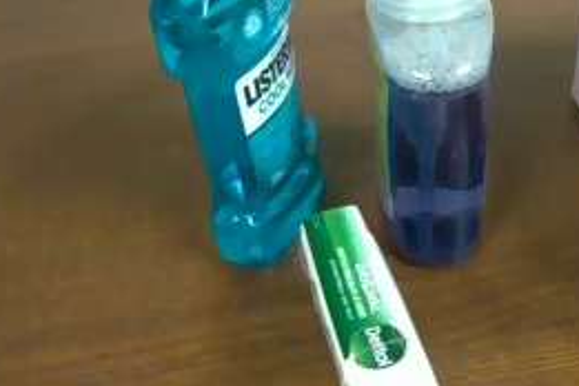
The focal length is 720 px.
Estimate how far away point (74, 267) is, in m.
0.329
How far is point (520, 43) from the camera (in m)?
0.441
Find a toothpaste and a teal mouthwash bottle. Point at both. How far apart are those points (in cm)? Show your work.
Toothpaste: pixel (369, 329), depth ~ 22.1 cm
Teal mouthwash bottle: pixel (220, 7), depth ~ 23.6 cm
Offset across the image ~ 11.3 cm
Depth offset = 23.6 - 22.1 = 1.5 cm
Total distance = sqrt(offset across the image**2 + depth offset**2) = sqrt(11.3**2 + 1.5**2) = 11.4 cm
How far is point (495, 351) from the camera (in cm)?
27.9
